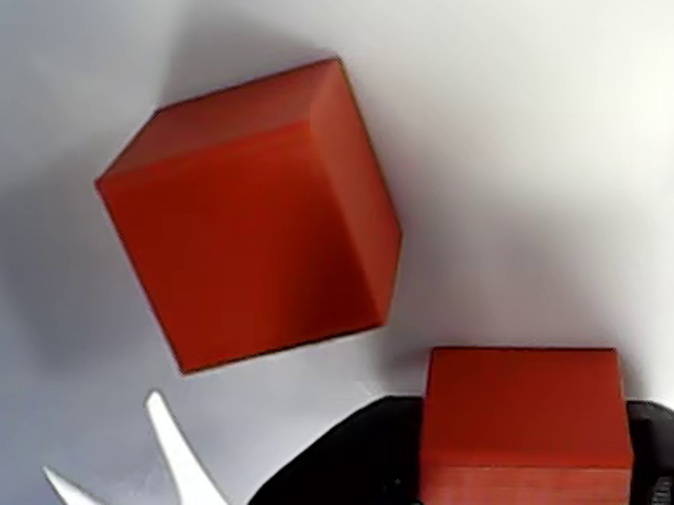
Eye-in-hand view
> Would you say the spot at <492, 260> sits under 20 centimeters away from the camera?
Yep.
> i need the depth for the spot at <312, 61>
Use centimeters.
Close to 10 centimeters.
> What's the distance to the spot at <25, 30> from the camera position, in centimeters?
Its depth is about 10 centimeters.
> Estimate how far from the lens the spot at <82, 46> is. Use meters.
It's roughly 0.10 meters from the lens.
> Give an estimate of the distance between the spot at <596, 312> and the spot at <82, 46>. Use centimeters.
I get 7 centimeters.
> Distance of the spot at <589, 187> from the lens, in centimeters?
Roughly 10 centimeters.
